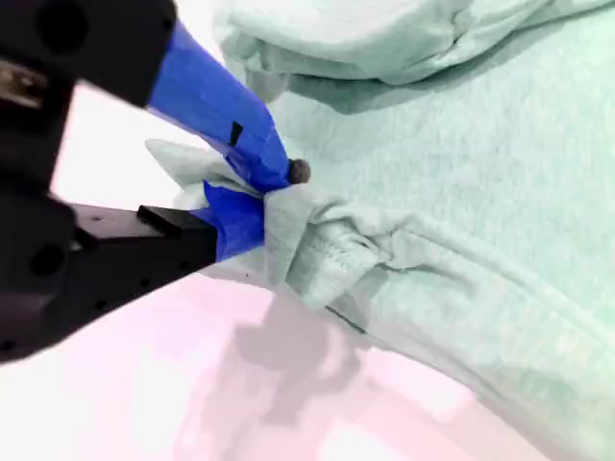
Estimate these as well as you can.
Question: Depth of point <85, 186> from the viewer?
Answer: 315 mm.

